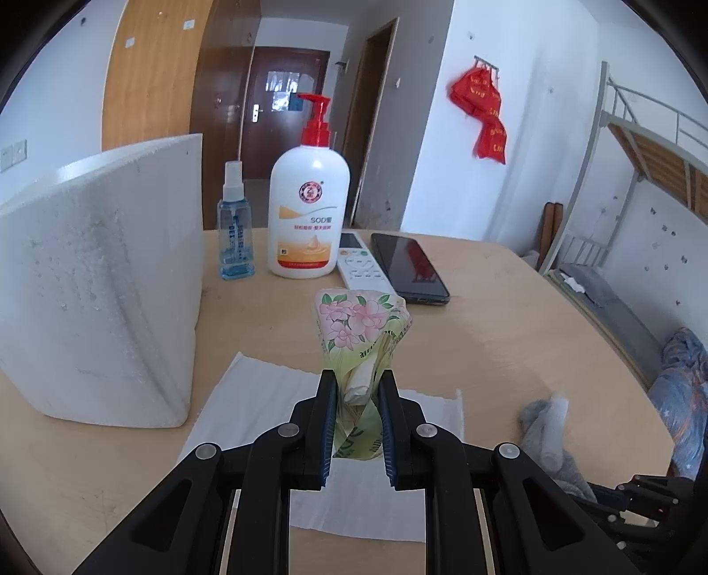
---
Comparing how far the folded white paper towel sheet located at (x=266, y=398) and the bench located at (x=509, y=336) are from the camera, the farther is the bench.
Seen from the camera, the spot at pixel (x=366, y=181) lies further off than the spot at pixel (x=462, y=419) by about 1.899m.
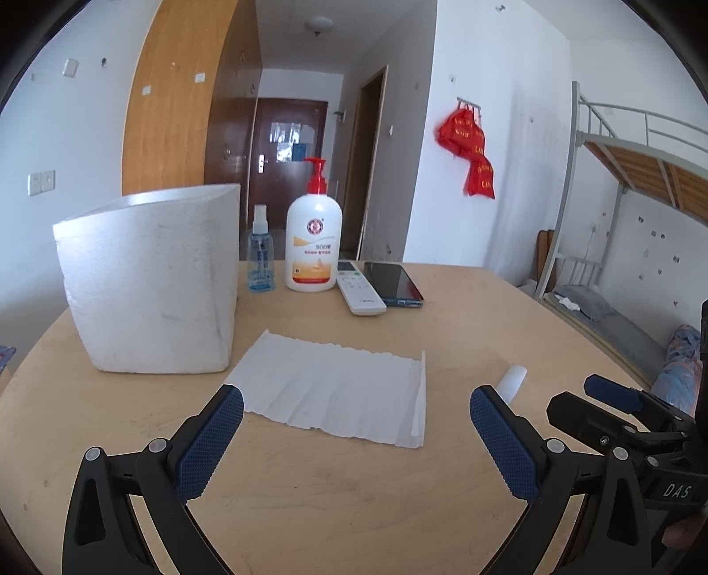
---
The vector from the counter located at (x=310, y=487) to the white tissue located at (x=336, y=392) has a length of 0.096m.
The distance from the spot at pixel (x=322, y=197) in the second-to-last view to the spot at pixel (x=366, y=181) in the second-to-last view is 2.076m.
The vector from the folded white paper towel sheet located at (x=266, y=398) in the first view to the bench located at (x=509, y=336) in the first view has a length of 0.273m.
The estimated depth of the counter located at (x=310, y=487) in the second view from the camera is 0.152m.
